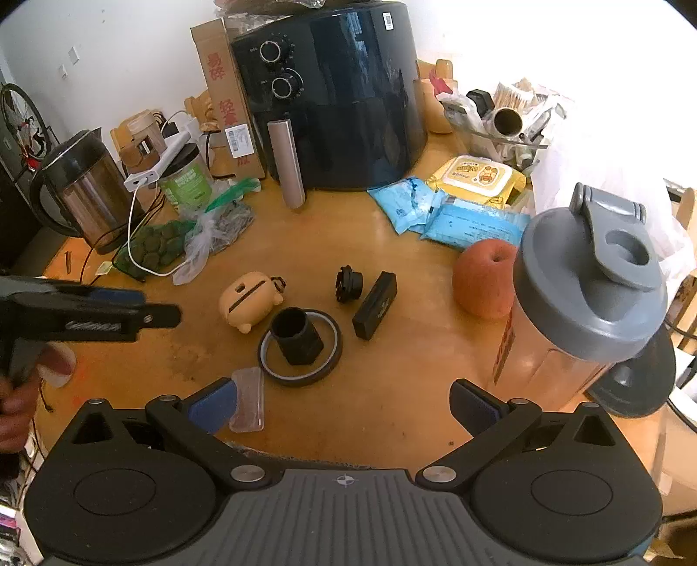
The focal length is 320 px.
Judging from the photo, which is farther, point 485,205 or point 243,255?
point 243,255

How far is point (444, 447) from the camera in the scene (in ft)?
0.812

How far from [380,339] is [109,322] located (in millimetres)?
244

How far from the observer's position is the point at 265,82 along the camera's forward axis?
0.360m

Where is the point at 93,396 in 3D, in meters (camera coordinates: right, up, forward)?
(-0.354, -0.132, 0.349)

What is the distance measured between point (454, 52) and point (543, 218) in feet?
1.935

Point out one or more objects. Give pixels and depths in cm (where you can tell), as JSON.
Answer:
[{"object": "apple", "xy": [484, 278], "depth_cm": 27.6}, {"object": "grey-lidded shaker bottle", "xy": [580, 296], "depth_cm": 11.2}, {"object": "kettle", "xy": [83, 187], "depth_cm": 47.1}, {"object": "small clear packet", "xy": [248, 399]}, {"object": "air fryer", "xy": [349, 96], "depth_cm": 36.0}]

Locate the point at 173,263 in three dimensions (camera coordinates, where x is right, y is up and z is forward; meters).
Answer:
(-0.277, 0.066, 0.478)

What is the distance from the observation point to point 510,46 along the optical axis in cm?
41.5

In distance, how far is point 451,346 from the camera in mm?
303

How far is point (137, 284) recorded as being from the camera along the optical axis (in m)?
0.472

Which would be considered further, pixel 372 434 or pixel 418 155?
pixel 418 155

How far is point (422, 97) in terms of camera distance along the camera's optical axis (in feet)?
1.525

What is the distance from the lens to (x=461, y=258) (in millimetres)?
302

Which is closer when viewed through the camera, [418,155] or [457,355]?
[457,355]

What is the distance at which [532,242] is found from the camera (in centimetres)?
14.0

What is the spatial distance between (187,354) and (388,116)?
0.407m

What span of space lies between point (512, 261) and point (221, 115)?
1.610 feet
